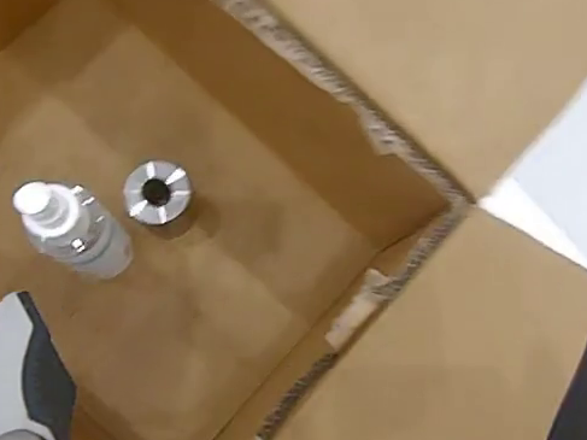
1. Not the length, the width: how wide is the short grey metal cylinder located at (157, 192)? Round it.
roughly 4 centimetres
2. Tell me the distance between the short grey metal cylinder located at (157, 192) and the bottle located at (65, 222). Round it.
roughly 8 centimetres
